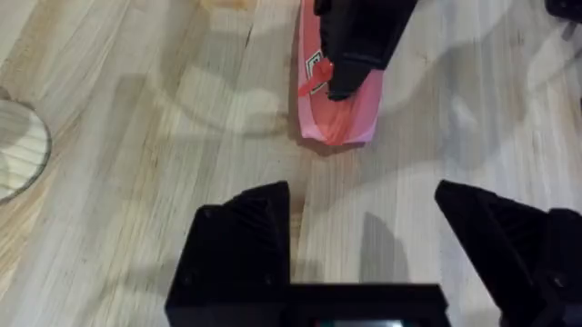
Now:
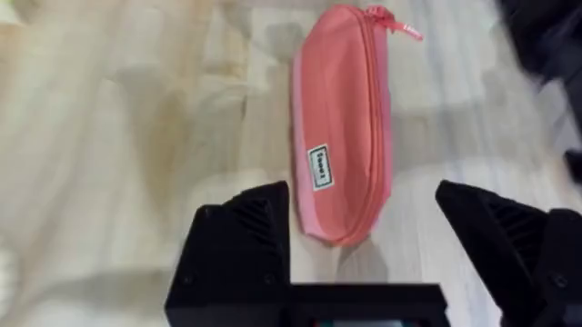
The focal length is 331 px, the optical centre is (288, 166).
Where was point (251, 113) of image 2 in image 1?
[253, 41]
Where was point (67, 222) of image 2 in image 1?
[94, 115]
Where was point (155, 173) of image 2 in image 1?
[166, 85]
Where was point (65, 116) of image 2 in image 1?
[99, 35]
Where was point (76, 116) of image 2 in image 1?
[107, 36]
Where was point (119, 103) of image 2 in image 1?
[142, 27]
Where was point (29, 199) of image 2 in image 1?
[67, 96]
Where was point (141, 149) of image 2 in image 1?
[156, 65]
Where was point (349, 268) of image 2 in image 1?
[327, 179]
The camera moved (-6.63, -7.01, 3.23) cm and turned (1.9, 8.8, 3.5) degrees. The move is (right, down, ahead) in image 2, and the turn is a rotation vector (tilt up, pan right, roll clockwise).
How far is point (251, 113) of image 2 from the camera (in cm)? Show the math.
Match in image 1: (253, 41)
Lens distortion: small
Without the rotation = (253, 41) rotated by (-1.9, -8.8, -3.5) degrees = (194, 54)
Shift in y = 54 − 113 = -59 px
Pixels from centre = 54 − 166 = -112 px
Depth = (focal length × move down − pixels from centre × move ahead) / shift = (331 × (-7.01) − (-112) × 3.23) / (-59) = (-2320.31 − (-361.76)) / (-59) = -1958.55 / (-59) = 33.2 cm
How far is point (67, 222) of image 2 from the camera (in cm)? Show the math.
Match in image 1: (94, 115)
Lens distortion: small
Without the rotation = (94, 115) rotated by (-1.9, -8.8, -3.5) degrees = (17, 136)
Shift in y = 136 − 222 = -86 px
Pixels from centre = 136 − 166 = -30 px
Depth = (focal length × move down − pixels from centre × move ahead) / shift = (331 × (-7.01) − (-30) × 3.23) / (-86) = (-2320.31 − (-96.9)) / (-86) = -2223.41 / (-86) = 25.9 cm
